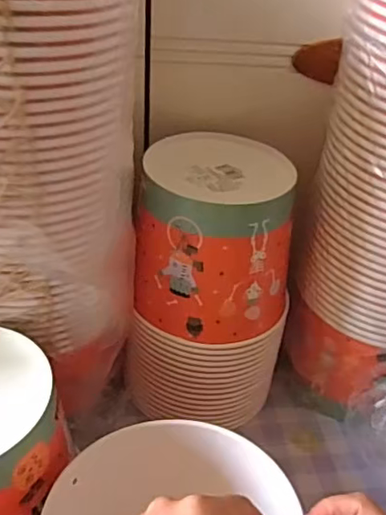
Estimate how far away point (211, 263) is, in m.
0.472
